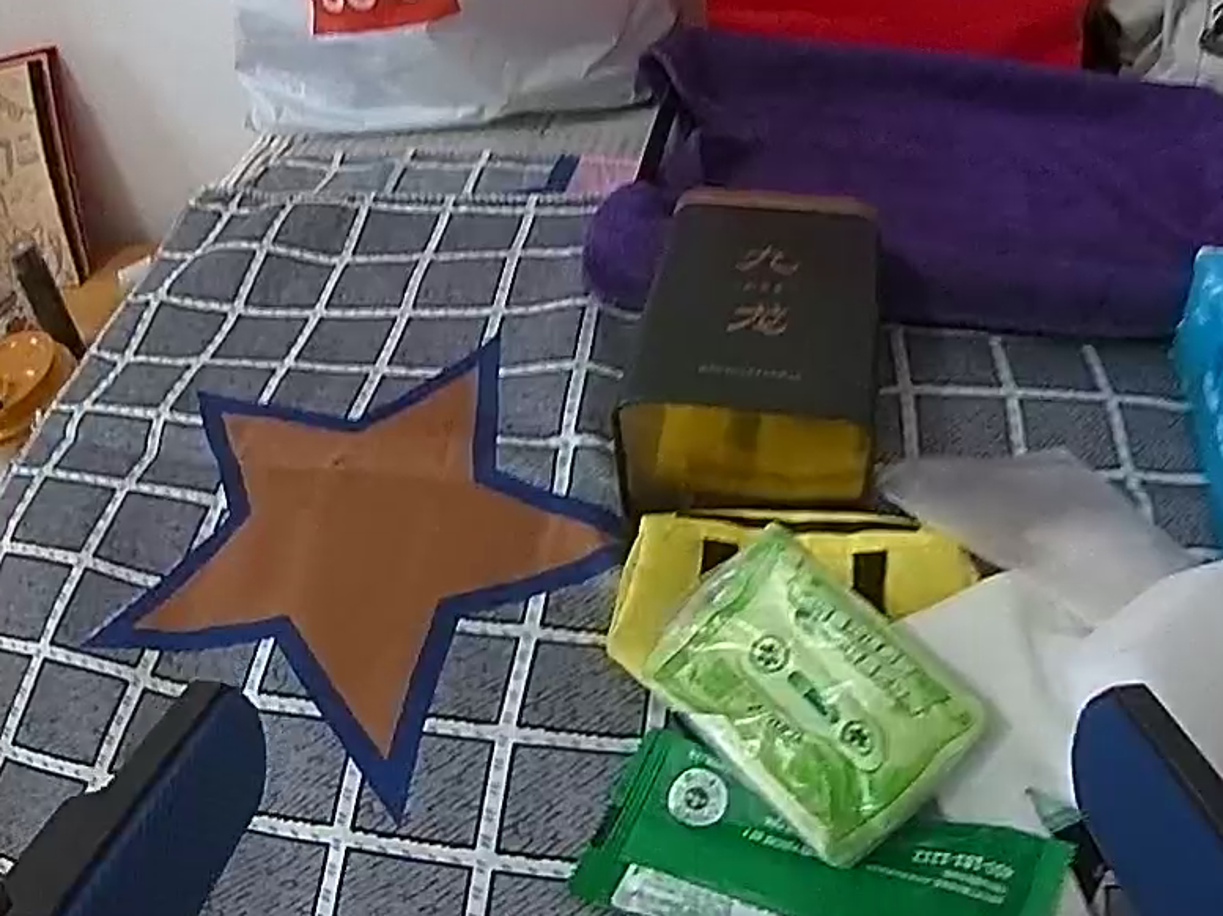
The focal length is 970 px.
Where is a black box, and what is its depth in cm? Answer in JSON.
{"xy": [759, 348], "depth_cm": 29.9}
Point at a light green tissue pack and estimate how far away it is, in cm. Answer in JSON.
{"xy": [822, 710], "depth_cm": 22.2}
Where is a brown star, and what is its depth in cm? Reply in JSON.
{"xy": [365, 521], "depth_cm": 32.9}
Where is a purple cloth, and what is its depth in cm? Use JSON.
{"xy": [971, 175], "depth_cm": 48.0}
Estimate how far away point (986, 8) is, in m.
0.50
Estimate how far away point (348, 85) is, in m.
0.50
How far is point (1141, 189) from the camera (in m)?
0.47
